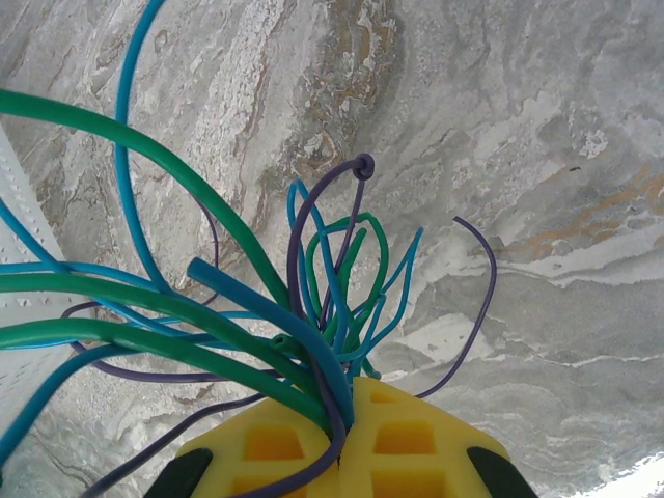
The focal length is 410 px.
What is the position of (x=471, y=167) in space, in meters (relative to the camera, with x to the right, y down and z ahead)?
(0.053, -0.031, 0.155)

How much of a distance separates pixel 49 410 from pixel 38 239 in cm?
15.5

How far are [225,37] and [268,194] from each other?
0.292 ft

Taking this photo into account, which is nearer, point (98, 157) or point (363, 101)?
point (363, 101)

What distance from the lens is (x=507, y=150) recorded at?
14.8 centimetres

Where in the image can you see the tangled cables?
[271, 316]

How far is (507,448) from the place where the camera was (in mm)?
154

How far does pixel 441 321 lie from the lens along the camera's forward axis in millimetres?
165

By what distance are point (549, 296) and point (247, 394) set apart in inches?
6.33

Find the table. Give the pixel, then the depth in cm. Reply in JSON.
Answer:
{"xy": [540, 156], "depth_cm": 14.3}

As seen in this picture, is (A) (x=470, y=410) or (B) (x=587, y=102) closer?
(B) (x=587, y=102)

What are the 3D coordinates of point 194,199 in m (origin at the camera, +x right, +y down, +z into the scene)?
(-0.077, -0.028, 0.224)

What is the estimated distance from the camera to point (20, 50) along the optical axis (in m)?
0.331

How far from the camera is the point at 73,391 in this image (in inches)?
12.62

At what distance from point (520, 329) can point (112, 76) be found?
28.7 centimetres

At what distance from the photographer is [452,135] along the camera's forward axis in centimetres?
15.8

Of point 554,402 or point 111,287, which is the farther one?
point 554,402

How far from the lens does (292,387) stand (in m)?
0.064

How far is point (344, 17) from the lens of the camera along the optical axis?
7.02 inches
